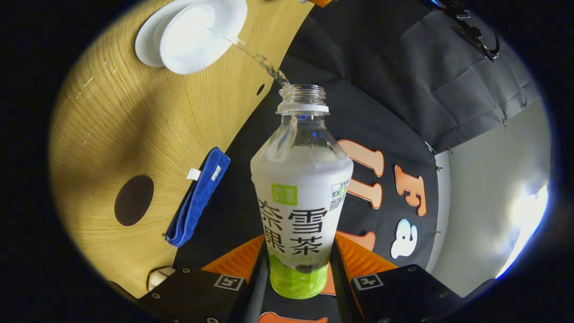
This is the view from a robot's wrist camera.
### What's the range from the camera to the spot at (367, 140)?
726 mm.

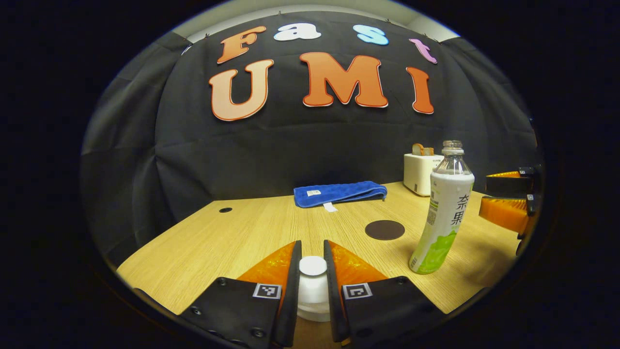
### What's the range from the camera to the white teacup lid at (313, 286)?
82 mm.

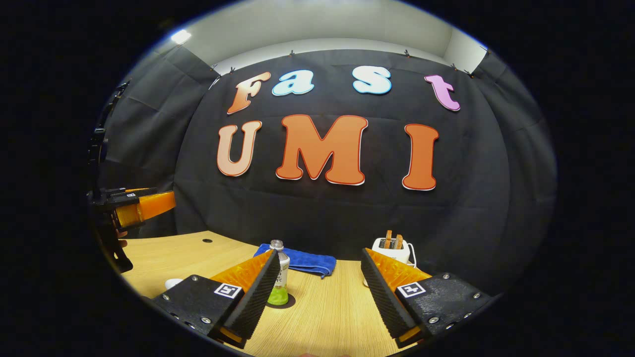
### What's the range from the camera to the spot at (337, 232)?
590 mm.

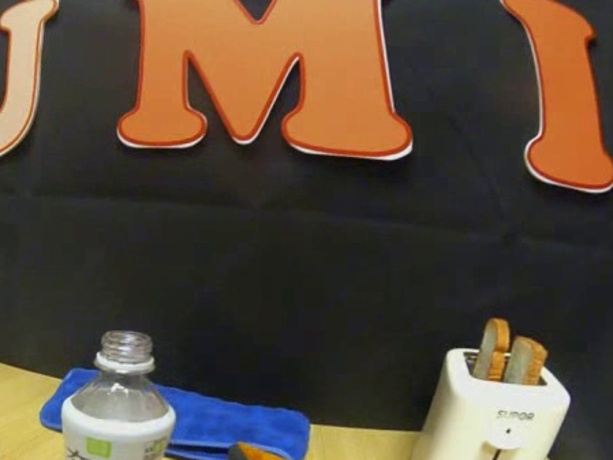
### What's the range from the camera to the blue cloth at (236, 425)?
438 mm.

